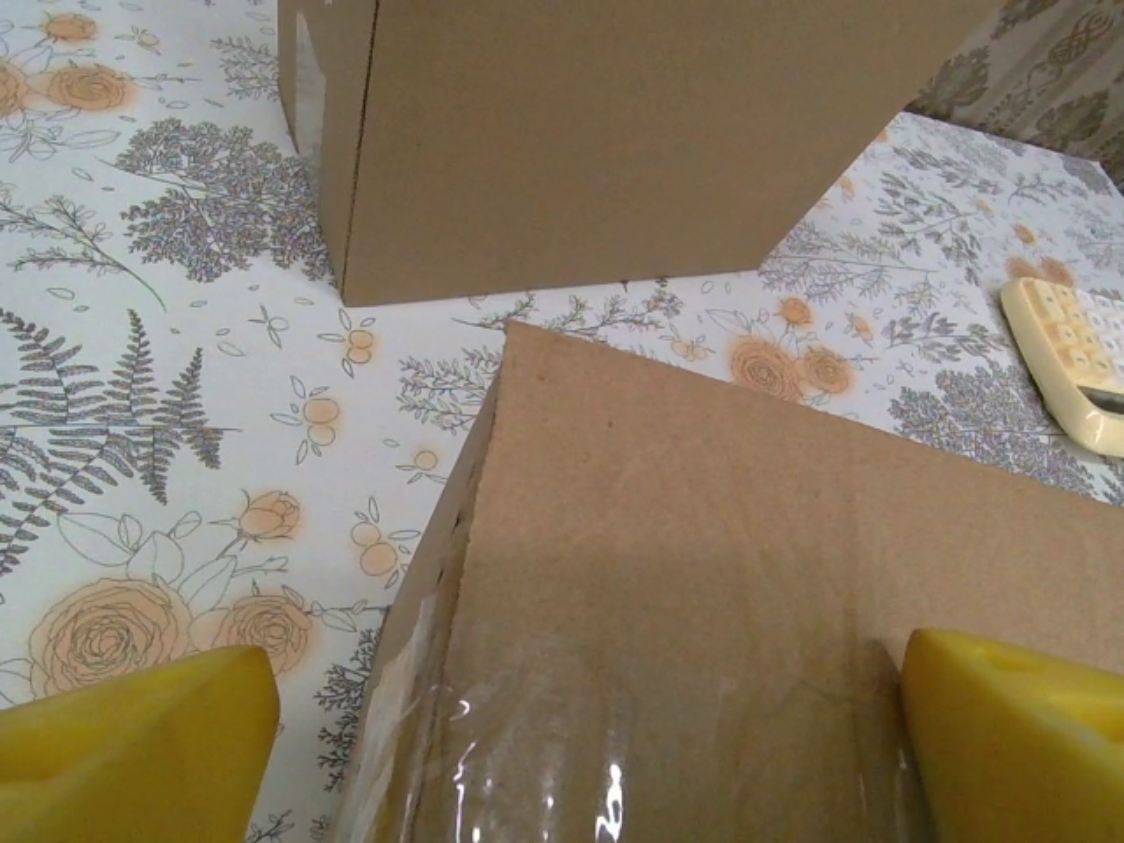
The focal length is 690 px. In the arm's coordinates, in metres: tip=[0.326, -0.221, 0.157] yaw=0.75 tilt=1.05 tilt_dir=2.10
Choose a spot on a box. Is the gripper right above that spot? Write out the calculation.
Box: at (494, 144)
Where the gripper would land: (581, 672)
Error right in the image ≈ -0.007 m
Error up in the image ≈ 0.179 m
Image right, in the arm's axes = (cos(yaw), sin(yaw)) = (cos(0.75), sin(0.75)) = (0.732, 0.682)
Image up, in the arm's axes = (-sin(yaw), cos(yaw)) = (-0.682, 0.732)
Move = error right * image right + error up * image up = -0.007 * (0.732, 0.682) + 0.179 * (-0.682, 0.732) = (-0.127, 0.126) m
New position = tip + move = (0.326, -0.221) + (-0.127, 0.126) = (0.199, -0.095) m
Length of the move = sqrt((-0.127)^2 + 0.126^2) = 0.179 m
Lined up (within 0.02 m)? 0.179 >= 0.02, so no
